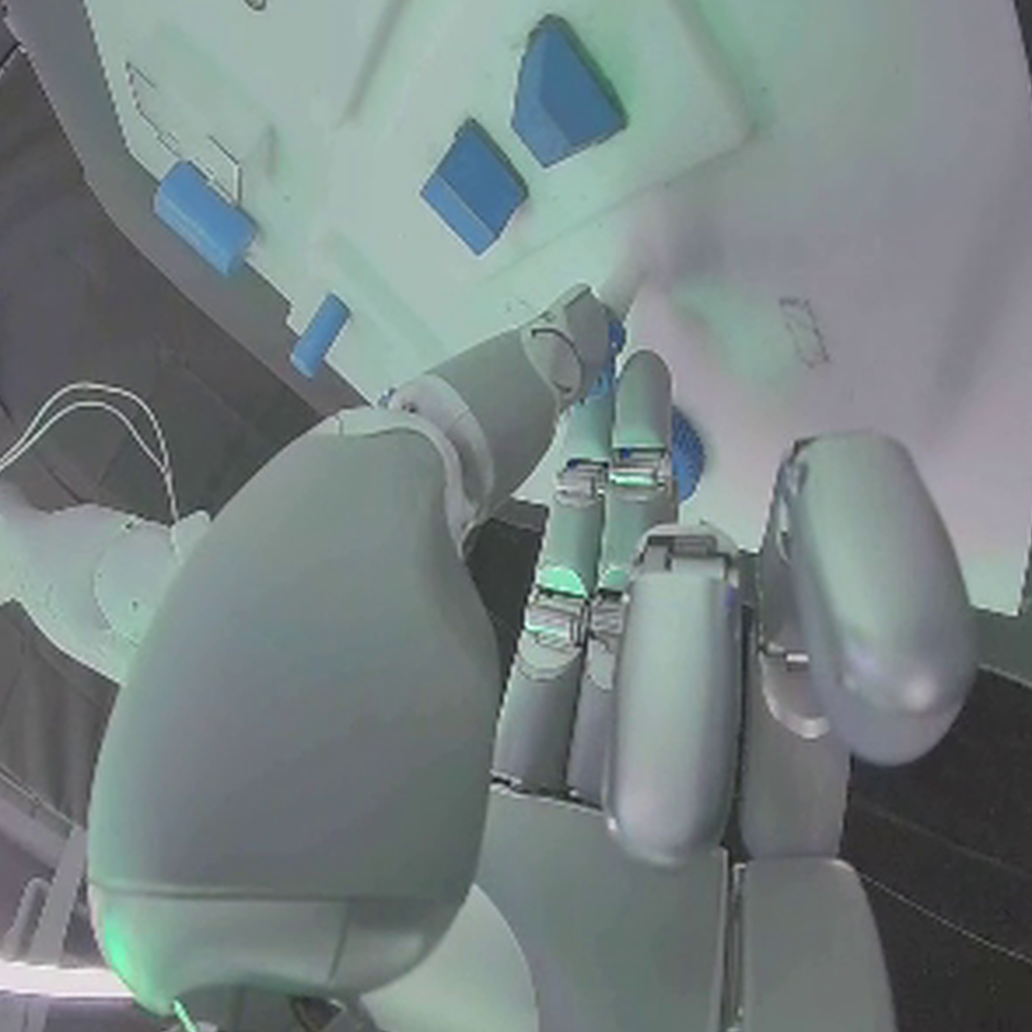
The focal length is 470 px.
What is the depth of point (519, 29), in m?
0.08
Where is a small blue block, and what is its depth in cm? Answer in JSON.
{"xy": [477, 190], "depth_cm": 10.7}
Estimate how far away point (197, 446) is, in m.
1.07
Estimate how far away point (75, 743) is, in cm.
90.9
